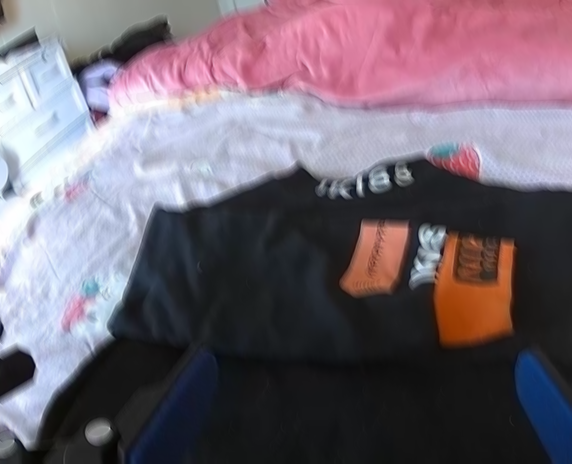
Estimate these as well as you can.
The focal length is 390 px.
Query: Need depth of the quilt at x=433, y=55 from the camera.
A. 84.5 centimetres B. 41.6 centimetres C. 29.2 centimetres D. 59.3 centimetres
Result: B
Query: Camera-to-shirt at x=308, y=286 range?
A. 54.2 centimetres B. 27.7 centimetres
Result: B
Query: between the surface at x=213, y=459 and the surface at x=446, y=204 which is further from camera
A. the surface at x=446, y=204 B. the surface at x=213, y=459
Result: A
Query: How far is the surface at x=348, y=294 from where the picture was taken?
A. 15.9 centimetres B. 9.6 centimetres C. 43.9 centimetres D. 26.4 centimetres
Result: D
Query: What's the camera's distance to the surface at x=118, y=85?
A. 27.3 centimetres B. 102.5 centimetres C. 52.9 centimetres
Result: B
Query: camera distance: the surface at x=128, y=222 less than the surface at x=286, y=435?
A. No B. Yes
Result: A
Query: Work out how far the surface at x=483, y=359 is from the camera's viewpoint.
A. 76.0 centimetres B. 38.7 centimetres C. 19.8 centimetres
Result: C
